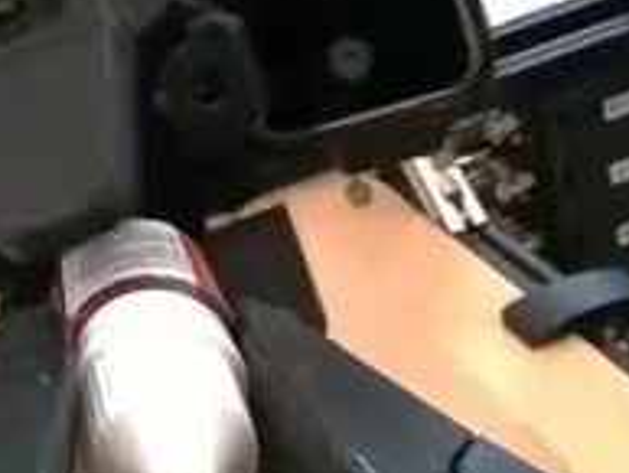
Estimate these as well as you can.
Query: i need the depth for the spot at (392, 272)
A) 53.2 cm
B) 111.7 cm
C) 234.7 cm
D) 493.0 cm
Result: A
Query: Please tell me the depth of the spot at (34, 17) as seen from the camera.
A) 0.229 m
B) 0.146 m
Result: B
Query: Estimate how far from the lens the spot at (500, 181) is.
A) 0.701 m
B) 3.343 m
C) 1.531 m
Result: A
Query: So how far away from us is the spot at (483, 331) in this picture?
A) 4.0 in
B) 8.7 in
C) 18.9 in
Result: C
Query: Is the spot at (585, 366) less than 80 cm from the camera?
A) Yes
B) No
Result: A
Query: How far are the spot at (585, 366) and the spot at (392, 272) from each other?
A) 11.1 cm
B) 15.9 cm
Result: A
